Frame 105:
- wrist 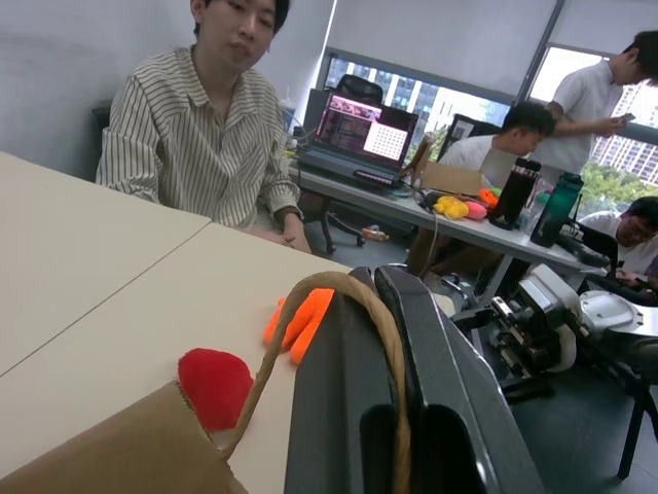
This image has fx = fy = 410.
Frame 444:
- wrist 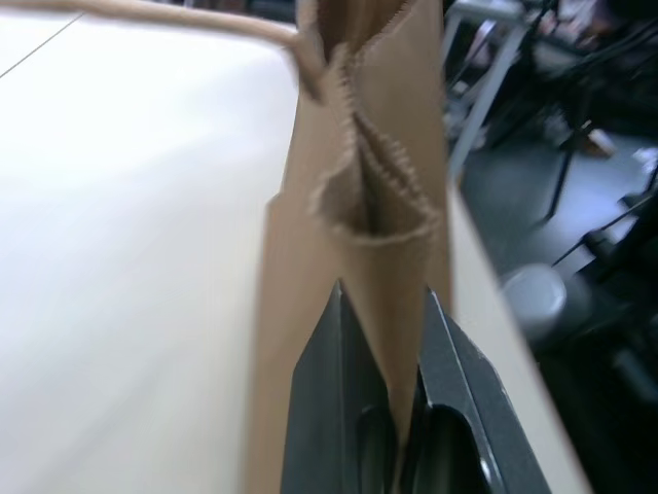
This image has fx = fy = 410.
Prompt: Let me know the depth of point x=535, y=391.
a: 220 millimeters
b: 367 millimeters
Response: a

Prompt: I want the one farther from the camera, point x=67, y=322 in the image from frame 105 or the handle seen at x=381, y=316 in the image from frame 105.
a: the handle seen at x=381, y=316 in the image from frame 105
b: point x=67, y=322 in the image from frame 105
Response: b

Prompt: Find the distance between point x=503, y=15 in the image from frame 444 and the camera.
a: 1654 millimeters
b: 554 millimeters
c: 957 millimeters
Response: c

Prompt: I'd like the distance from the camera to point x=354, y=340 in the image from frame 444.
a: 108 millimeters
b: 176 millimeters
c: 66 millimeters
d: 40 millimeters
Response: c

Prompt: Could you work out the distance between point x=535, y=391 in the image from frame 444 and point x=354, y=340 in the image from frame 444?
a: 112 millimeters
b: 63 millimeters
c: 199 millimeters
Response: c

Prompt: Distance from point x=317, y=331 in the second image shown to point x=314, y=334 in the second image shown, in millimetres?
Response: 1 millimeter

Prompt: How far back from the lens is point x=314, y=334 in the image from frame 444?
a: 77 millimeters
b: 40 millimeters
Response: a

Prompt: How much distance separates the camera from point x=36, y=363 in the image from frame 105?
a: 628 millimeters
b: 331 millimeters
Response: b

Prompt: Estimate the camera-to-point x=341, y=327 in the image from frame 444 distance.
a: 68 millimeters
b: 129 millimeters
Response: a

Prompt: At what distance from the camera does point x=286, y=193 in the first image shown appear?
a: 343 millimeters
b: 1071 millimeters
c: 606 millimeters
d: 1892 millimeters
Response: b

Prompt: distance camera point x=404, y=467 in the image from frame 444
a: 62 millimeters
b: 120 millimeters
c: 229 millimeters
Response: a

